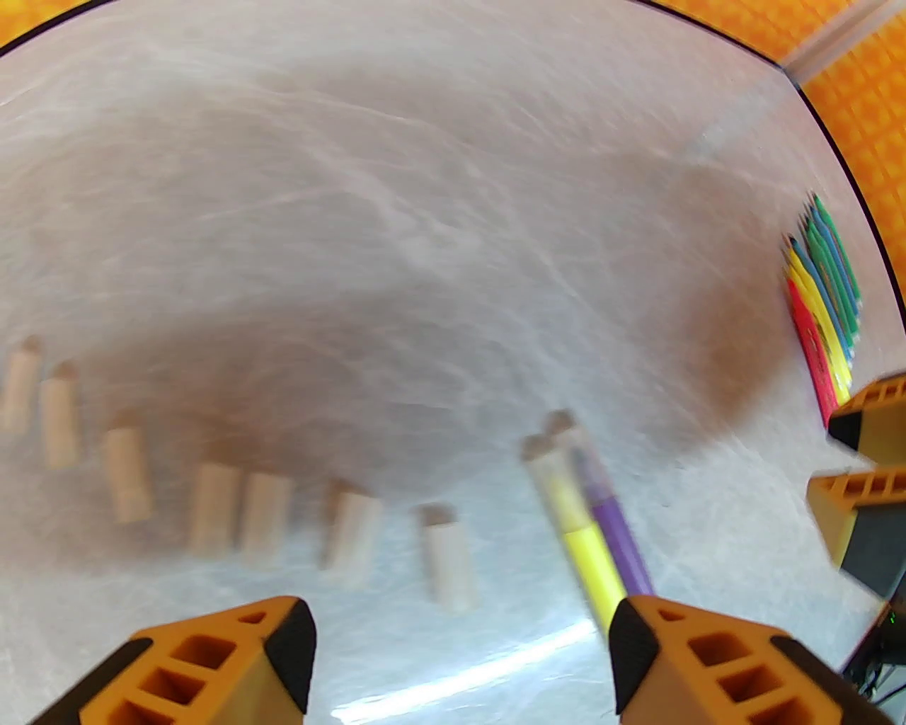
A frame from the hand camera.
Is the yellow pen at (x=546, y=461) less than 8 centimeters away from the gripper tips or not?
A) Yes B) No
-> B) No
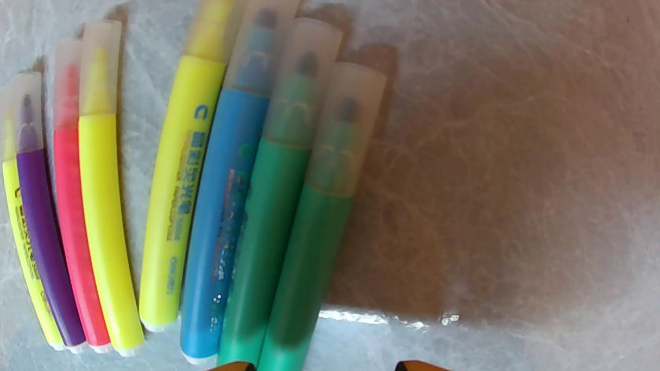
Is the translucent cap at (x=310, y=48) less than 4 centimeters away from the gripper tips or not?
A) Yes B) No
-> B) No
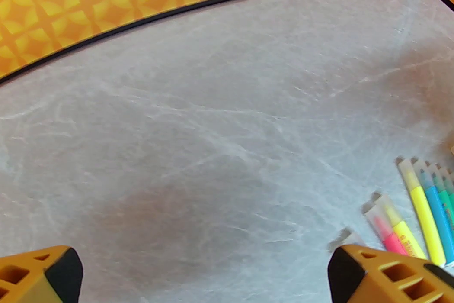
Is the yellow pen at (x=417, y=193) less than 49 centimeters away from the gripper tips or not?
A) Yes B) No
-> A) Yes
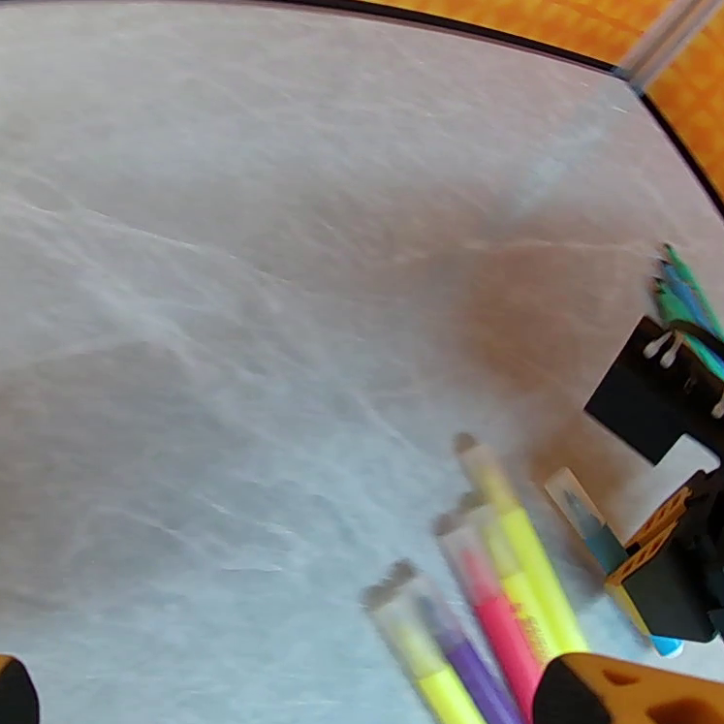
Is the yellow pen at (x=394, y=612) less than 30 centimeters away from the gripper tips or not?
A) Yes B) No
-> A) Yes
